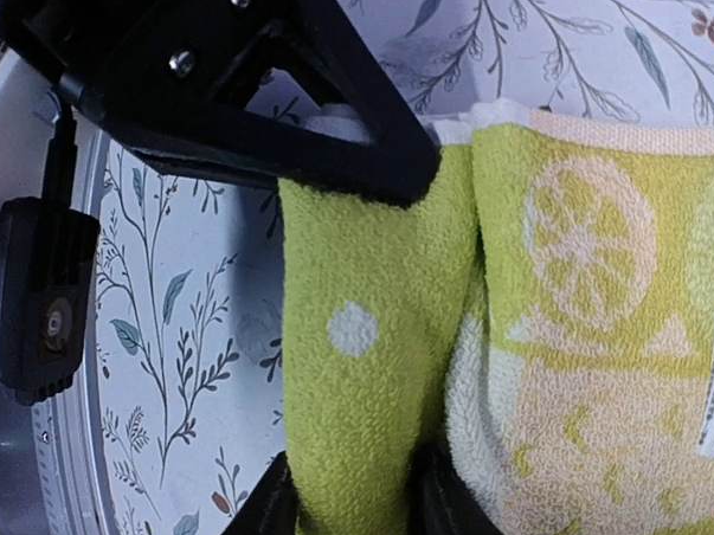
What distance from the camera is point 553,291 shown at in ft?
0.27

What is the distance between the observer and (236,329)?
0.14m

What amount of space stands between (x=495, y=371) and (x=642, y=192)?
0.182 ft

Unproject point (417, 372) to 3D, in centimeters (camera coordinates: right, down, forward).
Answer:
(1.3, 2.3, 8.7)

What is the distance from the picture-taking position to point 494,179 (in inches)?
3.53

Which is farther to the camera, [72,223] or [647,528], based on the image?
[72,223]

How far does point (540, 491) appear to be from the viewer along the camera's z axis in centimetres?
7.7

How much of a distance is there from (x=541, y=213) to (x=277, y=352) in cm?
9.3

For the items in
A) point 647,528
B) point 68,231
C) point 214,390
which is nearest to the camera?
point 647,528

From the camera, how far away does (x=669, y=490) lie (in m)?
0.06

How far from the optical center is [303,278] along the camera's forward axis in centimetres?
8.6

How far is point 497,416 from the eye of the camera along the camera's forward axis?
0.09m

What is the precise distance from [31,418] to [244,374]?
271 millimetres

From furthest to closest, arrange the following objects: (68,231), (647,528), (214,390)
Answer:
(214,390) > (68,231) > (647,528)

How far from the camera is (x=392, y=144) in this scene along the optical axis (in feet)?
0.30

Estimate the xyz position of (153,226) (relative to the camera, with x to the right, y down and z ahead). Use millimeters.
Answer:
(-99, -20, 179)

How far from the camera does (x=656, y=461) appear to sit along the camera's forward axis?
0.221 feet

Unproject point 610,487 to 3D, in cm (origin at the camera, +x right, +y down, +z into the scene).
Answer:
(5.8, 5.1, 7.1)

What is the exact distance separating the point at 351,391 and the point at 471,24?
4.67 inches

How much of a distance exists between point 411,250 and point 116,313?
0.565 feet

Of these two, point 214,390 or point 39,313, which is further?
point 214,390

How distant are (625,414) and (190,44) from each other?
0.418 ft
